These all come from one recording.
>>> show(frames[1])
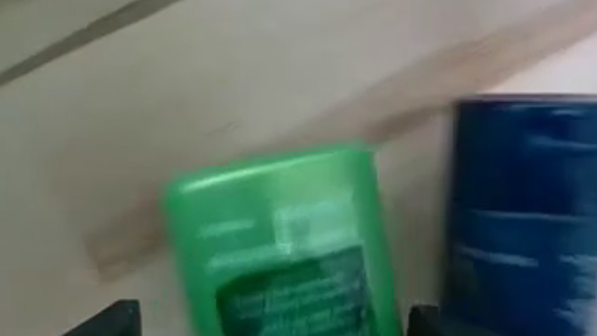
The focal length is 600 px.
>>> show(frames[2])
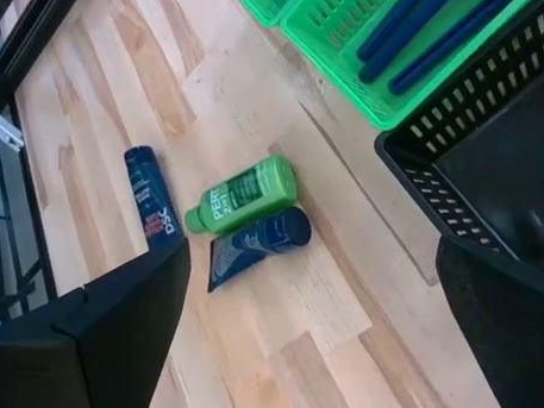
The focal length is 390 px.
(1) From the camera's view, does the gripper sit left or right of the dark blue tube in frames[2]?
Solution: Right
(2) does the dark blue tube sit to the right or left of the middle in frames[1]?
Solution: Right
